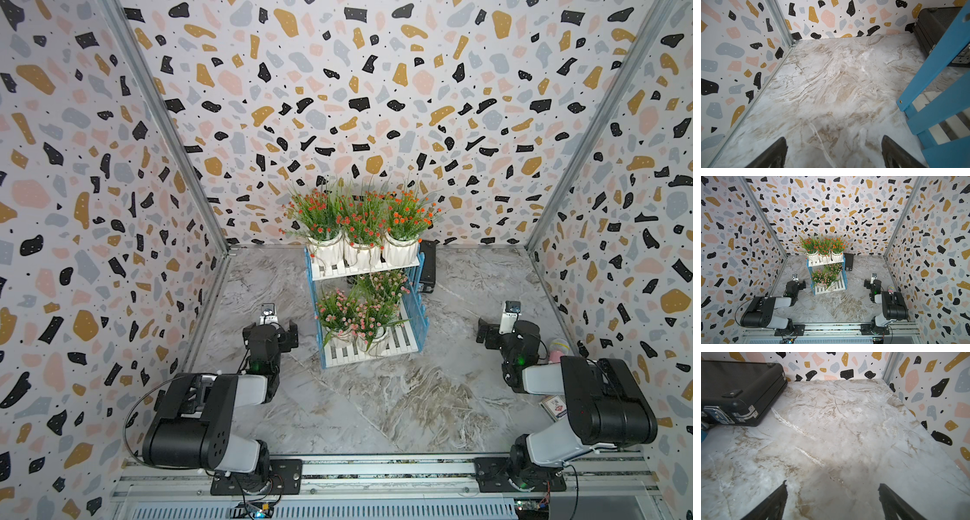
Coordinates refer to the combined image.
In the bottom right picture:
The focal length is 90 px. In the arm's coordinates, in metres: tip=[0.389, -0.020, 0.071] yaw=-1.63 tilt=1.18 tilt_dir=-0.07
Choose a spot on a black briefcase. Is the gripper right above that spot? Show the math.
Black briefcase: pixel (737, 388)
Going straight down, the gripper lands at: (833, 499)
Error right in the picture ≈ -0.206 m
Error up in the picture ≈ 0.176 m
Picture right, in the arm's axes = (cos(yaw), sin(yaw)) = (cos(-1.63), sin(-1.63)) = (-0.059, -0.998)
Picture up, in the arm's axes = (-sin(yaw), cos(yaw)) = (0.998, -0.059)
Move = error right · picture right + error up · picture up = -0.206 · (-0.059, -0.998) + 0.176 · (0.998, -0.059) = (0.188, 0.195) m
New position = tip + move = (0.389, -0.020) + (0.188, 0.195) = (0.577, 0.175) m
Distance to move = √(0.188² + 0.195²) = 0.271 m
Lined up (within 0.02 m)? 0.271 ≥ 0.02, so no
